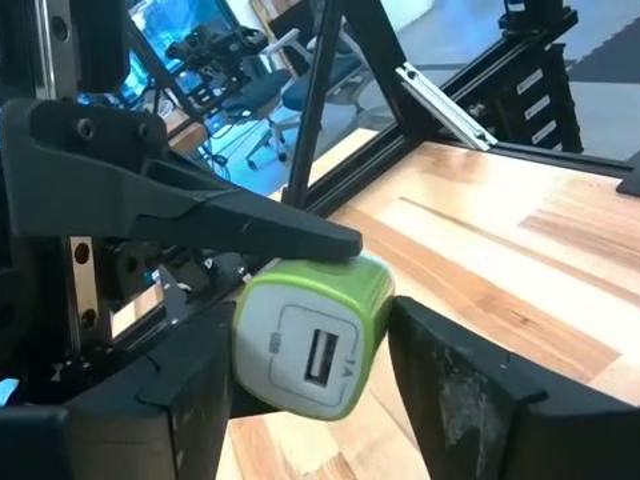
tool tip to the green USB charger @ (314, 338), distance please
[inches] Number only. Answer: 0.9
